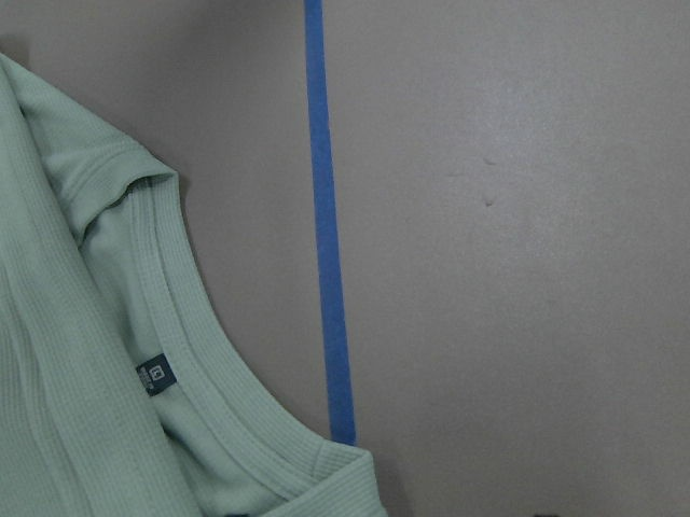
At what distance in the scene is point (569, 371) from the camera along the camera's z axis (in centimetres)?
19.5

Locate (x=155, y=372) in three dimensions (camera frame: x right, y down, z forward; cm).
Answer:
(-8.1, 4.9, 21.3)

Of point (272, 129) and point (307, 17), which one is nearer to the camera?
point (272, 129)

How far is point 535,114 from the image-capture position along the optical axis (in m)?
0.239

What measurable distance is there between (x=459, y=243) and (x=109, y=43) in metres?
0.236

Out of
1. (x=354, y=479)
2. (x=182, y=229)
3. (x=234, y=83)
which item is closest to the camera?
(x=354, y=479)

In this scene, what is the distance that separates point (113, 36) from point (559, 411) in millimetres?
309

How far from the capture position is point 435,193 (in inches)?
9.08

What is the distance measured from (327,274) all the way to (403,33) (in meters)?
0.142

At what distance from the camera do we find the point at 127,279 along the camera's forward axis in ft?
0.760

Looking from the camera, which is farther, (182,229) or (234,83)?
(234,83)

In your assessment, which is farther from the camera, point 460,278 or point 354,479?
point 460,278

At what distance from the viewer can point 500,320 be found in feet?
0.674

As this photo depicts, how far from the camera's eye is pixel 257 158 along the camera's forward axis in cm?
25.1

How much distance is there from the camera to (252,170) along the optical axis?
248 mm

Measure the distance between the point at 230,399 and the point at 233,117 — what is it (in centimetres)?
14.4

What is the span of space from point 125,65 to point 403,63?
0.159 metres

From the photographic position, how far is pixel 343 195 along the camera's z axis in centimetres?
23.6

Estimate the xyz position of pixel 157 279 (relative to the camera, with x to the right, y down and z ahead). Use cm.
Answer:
(-8.6, 1.0, 22.9)

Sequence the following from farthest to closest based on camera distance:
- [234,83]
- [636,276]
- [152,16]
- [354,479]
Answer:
[152,16] → [234,83] → [636,276] → [354,479]

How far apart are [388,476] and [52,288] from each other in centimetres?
16.8

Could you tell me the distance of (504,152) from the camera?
23.4 centimetres

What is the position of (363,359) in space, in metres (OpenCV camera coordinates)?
(0.007, 0.042, 0.207)
